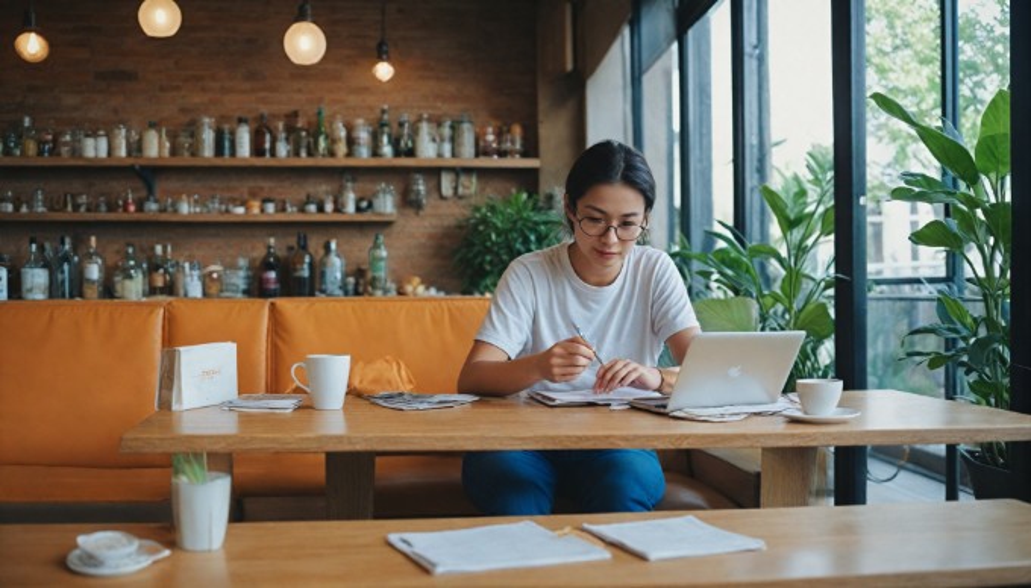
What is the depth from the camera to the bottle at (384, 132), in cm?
666.0
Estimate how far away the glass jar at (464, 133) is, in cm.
670.7
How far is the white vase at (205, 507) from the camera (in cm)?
129.7
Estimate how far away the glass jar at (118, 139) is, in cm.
646.1
